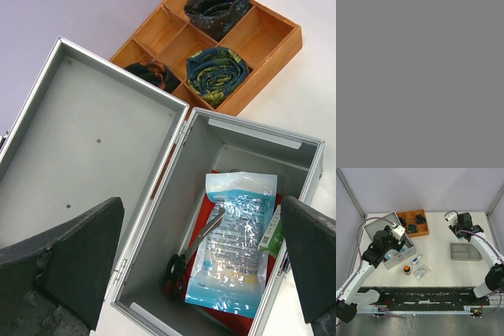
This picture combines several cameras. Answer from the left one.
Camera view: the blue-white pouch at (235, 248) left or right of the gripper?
right
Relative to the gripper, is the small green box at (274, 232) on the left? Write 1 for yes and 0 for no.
0
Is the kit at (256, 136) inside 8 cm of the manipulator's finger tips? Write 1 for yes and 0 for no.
0
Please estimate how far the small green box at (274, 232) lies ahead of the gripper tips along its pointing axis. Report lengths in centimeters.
6.5
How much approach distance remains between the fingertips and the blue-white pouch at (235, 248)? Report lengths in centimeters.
5.6
